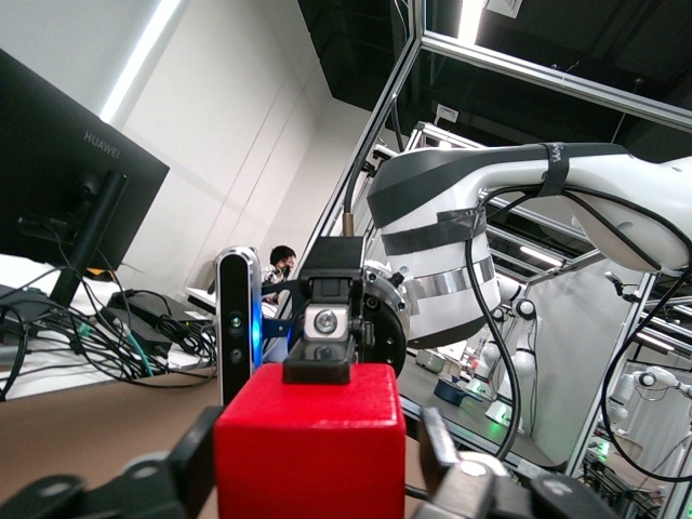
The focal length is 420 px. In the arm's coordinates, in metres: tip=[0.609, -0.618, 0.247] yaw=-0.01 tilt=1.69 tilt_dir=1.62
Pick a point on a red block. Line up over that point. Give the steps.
Red block: at (310, 451)
Where the gripper would land: (323, 422)
Offset right in the image ≈ -0.003 m
Offset up in the image ≈ -0.044 m
Image right, in the arm's axes = (cos(yaw), sin(yaw)) = (cos(-0.01), sin(-0.01)) = (1.000, -0.010)
Image up, in the arm's axes = (-sin(yaw), cos(yaw)) = (0.010, 1.000)
Move = offset right × image right + offset up × image up = -0.003 × (1.000, -0.010) + (-0.044) × (0.010, 1.000) = (-0.003, -0.044) m
Target = tip + move = (0.609, -0.618) + (-0.003, -0.044) = (0.606, -0.662) m
Length of the move = √((-0.003)² + (-0.044)²) = 0.044 m
Lined up already (within 0.02 m)? 0.044 ≥ 0.02, so no
